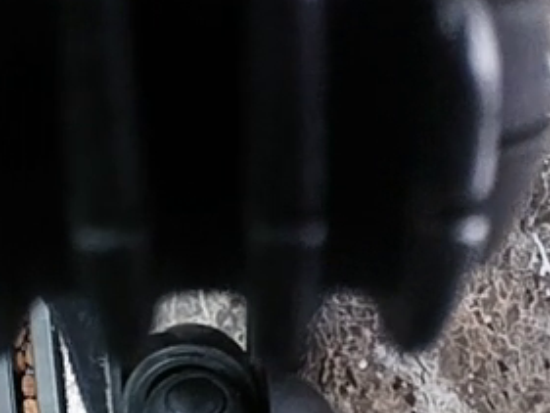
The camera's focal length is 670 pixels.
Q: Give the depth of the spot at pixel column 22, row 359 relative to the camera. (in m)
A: Its depth is about 0.230 metres.
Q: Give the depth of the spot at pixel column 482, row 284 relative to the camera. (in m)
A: Its depth is about 0.233 metres.
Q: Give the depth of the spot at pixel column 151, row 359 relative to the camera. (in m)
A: Its depth is about 0.109 metres.
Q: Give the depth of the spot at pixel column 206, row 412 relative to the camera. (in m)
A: Its depth is about 0.104 metres.
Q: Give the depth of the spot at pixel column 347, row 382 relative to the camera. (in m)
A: Its depth is about 0.226 metres.
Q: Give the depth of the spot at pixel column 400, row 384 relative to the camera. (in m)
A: Its depth is about 0.226 metres.
